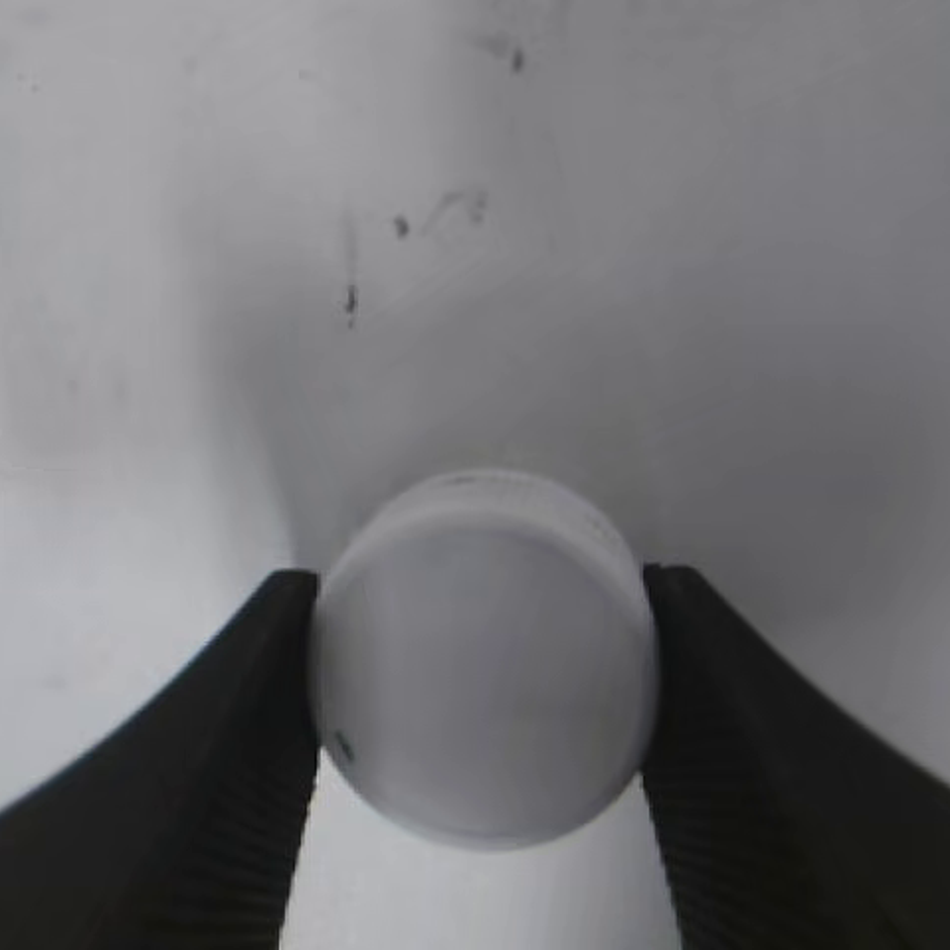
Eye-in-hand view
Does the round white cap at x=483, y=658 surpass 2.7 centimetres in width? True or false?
true
